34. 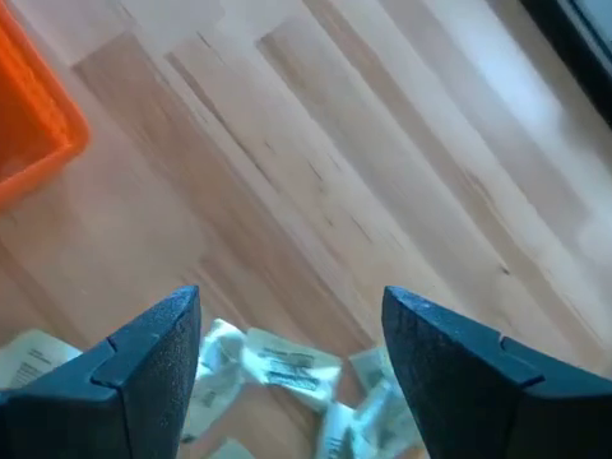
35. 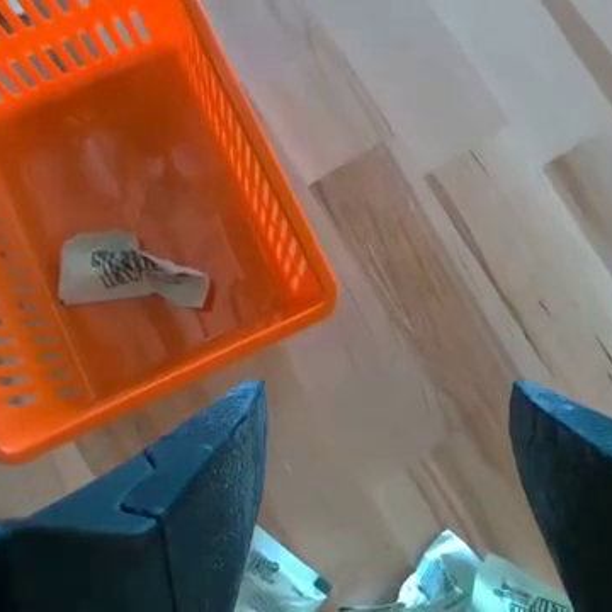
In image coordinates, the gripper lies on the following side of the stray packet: right.
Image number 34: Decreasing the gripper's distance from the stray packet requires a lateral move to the left.
